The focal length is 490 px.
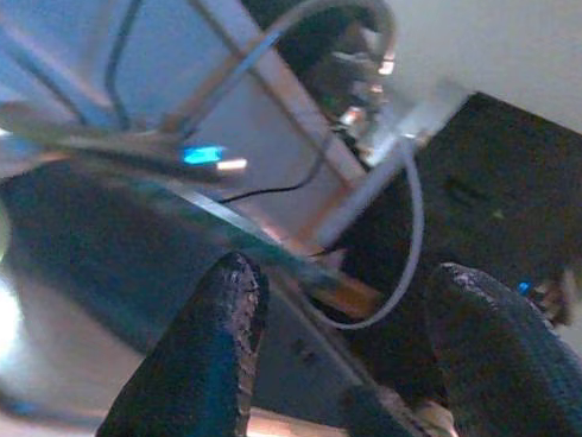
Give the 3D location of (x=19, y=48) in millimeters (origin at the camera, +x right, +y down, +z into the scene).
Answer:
(-253, -158, 456)

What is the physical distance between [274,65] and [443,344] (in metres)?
0.571

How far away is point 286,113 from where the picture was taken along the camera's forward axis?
672 mm

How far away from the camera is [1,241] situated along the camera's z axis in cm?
18.6

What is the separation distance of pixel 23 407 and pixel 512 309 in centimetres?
14.8

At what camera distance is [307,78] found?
66.4cm

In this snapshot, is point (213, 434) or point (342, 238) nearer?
point (213, 434)

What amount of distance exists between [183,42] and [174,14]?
0.031m

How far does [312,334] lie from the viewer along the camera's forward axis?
2.039ft

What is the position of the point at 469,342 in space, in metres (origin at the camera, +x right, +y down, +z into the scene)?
(0.029, 0.020, 0.076)

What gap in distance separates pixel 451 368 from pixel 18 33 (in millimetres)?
503

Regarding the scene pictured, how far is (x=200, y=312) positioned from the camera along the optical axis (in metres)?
0.074

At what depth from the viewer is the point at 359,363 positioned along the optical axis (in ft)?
2.068

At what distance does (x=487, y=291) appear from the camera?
0.268ft

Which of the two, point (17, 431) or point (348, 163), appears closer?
point (17, 431)

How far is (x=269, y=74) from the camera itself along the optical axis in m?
0.616

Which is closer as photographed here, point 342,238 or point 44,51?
point 44,51
